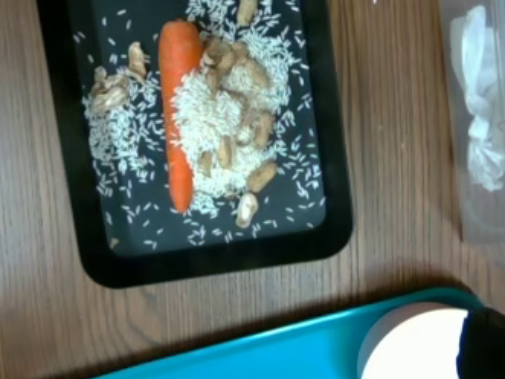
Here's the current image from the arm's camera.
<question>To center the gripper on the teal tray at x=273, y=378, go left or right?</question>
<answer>right</answer>
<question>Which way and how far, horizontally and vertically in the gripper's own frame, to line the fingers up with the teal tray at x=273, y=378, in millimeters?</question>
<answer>right by 37 millimeters, then down by 251 millimeters</answer>
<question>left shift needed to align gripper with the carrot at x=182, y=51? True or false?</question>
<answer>true</answer>
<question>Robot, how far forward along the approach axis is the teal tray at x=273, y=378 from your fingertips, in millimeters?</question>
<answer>195 millimeters</answer>
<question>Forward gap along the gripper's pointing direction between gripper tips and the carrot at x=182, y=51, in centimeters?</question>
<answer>25.5 centimeters</answer>
